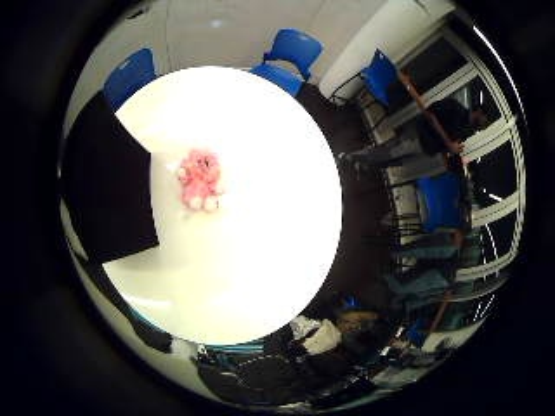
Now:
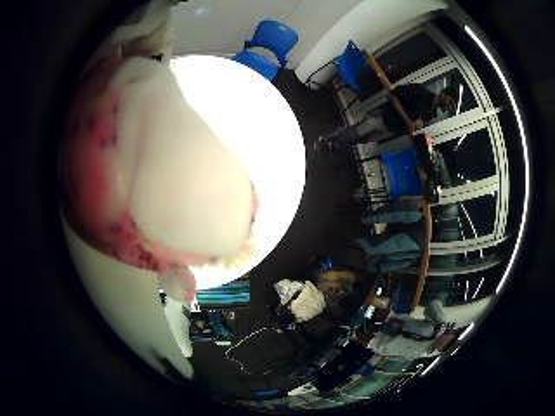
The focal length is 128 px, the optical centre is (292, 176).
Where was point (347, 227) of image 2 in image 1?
[373, 259]
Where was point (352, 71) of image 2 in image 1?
[384, 85]
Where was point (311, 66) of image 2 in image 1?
[335, 80]
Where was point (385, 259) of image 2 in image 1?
[412, 296]
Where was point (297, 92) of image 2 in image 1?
[322, 109]
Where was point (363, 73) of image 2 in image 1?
[390, 86]
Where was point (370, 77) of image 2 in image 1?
[398, 90]
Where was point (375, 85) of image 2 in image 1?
[403, 99]
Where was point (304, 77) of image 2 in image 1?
[328, 92]
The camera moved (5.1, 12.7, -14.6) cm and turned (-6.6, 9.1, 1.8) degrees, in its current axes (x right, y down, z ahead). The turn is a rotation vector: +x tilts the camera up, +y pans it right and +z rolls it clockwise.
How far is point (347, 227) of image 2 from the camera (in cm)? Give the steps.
Match in image 1: (373, 259)
Lens distortion: too large to triangulate
Estimated depth ≈ 169.9 cm
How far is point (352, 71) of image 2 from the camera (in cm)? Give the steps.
Match in image 1: (384, 85)
Lens distortion: too large to triangulate
Estimated depth ≈ 102.1 cm
